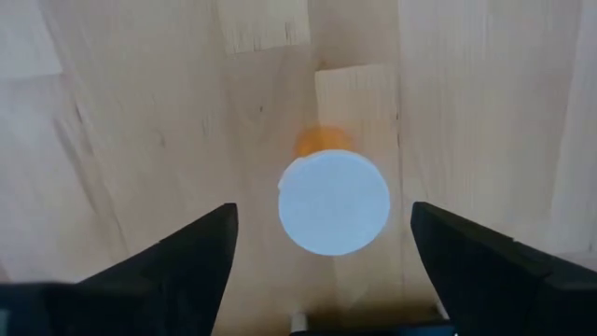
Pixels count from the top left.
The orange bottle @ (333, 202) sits 9 mm from the gripper's fingertips.
